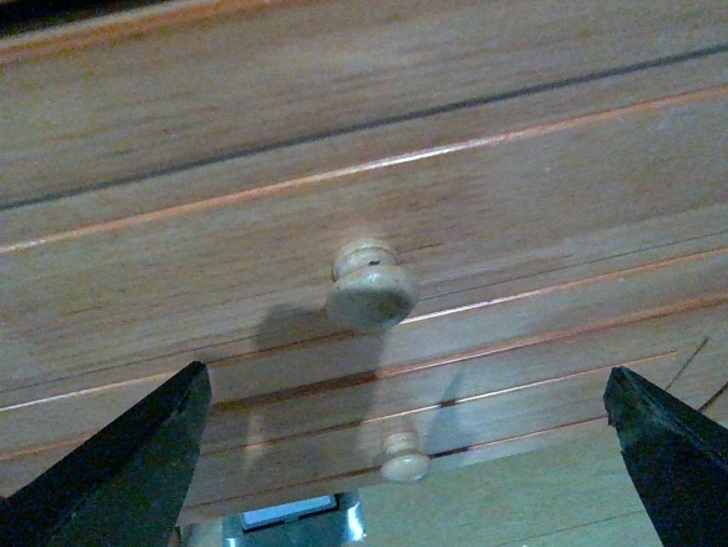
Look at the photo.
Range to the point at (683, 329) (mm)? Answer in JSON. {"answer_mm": 202}
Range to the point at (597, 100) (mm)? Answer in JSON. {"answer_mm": 106}
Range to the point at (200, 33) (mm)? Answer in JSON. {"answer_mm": 82}
